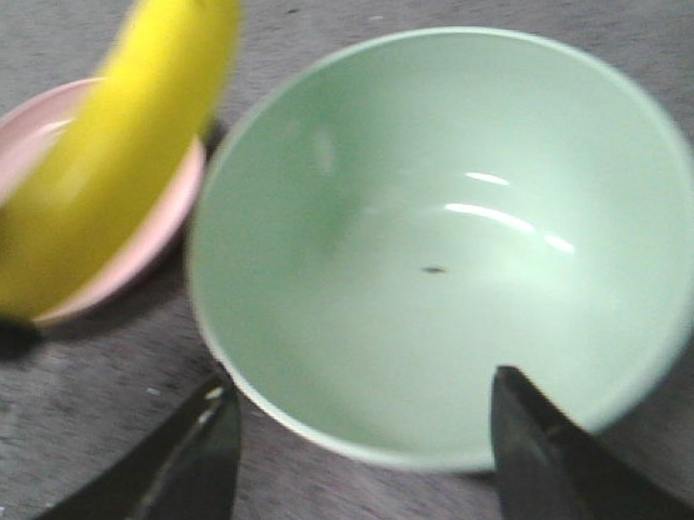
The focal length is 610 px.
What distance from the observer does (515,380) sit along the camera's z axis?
0.11 meters

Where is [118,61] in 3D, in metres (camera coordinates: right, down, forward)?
(-0.081, -0.070, 0.217)

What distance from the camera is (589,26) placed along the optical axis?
39.1 cm

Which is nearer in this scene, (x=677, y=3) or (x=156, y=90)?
(x=156, y=90)

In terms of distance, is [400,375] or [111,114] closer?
[111,114]

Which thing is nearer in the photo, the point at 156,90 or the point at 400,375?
the point at 156,90

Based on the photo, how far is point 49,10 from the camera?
1.869 feet

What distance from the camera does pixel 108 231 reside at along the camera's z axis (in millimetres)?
212

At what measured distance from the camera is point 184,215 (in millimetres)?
374

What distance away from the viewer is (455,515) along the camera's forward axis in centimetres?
26.4

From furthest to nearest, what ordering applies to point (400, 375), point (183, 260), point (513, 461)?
point (183, 260)
point (400, 375)
point (513, 461)

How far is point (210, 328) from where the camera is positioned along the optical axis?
0.779 ft

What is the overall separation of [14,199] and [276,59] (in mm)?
286

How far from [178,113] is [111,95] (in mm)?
22

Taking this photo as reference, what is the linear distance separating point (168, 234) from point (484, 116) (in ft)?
0.63

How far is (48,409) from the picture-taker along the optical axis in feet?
1.13

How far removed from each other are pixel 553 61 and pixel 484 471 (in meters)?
0.18

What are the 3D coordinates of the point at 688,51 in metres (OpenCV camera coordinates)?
(0.204, -0.124, 0.362)

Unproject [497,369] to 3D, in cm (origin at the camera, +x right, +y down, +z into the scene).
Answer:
(2.8, 2.0, 11.4)

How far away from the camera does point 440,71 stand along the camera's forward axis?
293 millimetres

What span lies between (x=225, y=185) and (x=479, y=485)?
175mm

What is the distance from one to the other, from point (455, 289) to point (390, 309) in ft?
0.11

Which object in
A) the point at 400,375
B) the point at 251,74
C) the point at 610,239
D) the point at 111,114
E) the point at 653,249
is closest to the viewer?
the point at 111,114
